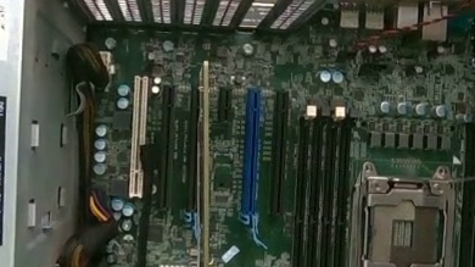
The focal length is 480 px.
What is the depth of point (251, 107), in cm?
34.1
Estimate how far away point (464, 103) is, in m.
0.353
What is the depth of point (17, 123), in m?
0.206
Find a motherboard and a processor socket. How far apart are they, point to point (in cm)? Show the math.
Motherboard: pixel (365, 149), depth ≈ 35.2 cm
Processor socket: pixel (401, 248), depth ≈ 35.1 cm
Offset in the image plane ≈ 7.7 cm
Depth offset = 35.2 - 35.1 = 0.1 cm
Total distance = sqrt(offset in the image plane^2 + depth offset^2) = sqrt(7.7^2 + 0.1^2) = 7.7 cm
